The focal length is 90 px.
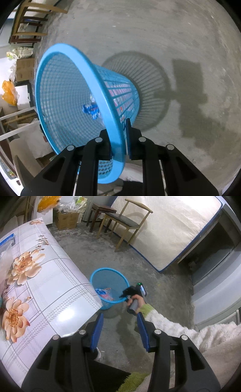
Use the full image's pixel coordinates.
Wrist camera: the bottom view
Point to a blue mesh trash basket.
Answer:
[110,278]

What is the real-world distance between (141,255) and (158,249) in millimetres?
308

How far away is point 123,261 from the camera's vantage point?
1086 millimetres

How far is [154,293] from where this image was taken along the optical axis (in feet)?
3.40

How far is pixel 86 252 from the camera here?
91.1cm

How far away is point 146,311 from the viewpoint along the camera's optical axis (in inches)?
13.41

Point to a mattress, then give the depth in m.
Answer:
(173, 230), 0.916 m

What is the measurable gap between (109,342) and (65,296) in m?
0.54

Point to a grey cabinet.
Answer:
(218,286)

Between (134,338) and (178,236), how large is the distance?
1.33 metres

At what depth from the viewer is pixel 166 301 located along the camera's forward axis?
1072 mm

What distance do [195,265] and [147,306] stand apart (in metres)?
3.82

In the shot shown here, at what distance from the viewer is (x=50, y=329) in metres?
0.10

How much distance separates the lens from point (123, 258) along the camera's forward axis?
1.11 meters

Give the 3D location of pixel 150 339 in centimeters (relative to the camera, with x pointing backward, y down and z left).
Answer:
(-6.7, 3.9, -2.4)

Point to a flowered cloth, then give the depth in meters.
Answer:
(45, 289), 0.127 meters

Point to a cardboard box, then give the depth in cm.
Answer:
[67,220], 86.3 cm

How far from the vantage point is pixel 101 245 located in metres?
1.08

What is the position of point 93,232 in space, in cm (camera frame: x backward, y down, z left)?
(-119.8, -95.1, 43.8)

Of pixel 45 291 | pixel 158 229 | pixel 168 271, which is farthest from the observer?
pixel 168 271

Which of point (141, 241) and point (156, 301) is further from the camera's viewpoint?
point (141, 241)

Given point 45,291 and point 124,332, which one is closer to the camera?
point 45,291

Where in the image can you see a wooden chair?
(124, 221)
